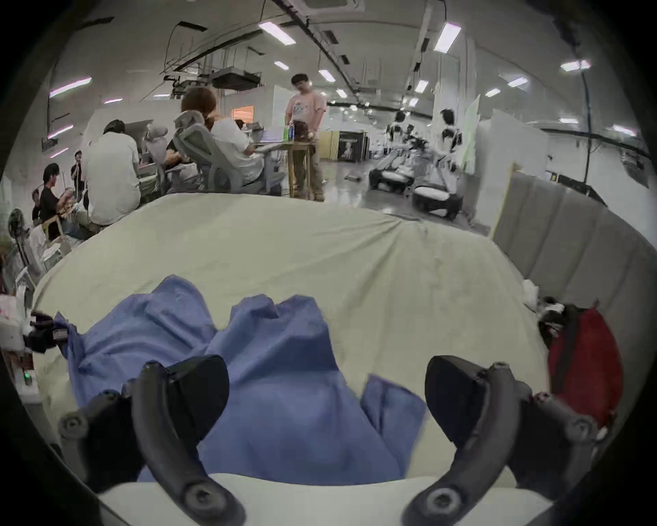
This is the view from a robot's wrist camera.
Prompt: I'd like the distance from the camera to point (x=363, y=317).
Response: Approx. 0.330 metres.

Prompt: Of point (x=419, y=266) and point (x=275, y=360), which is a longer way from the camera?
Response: Point (x=419, y=266).

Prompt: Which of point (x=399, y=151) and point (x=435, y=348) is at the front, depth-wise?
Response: Point (x=435, y=348).

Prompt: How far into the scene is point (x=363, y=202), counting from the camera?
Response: Approx. 2.626 metres.

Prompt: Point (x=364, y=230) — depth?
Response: Approx. 0.629 metres.

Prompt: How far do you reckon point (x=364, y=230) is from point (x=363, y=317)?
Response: Approx. 0.366 metres.

